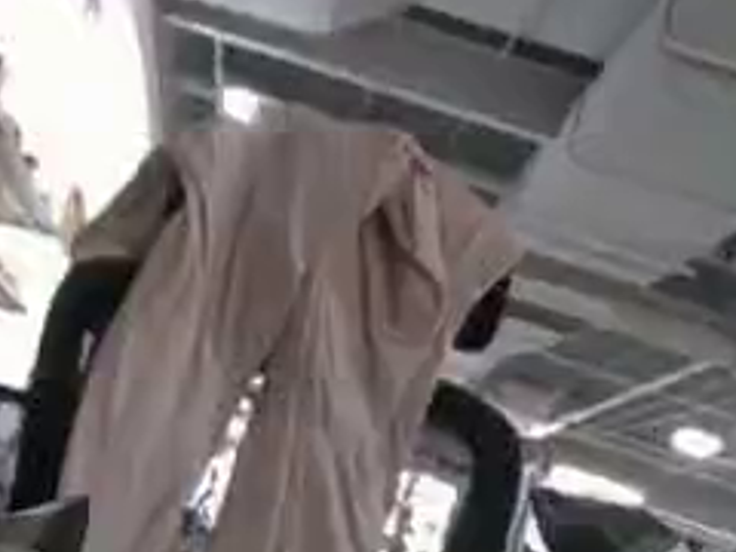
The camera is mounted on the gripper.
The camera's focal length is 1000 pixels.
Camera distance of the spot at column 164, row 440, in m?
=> 0.676 m.
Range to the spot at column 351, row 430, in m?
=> 0.724 m.
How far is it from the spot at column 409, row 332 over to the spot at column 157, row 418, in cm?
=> 20.0 cm.
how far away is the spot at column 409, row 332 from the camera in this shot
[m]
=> 0.758 m.
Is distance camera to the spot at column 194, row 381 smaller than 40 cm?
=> Nope.
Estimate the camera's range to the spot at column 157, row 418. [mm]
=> 675 mm.
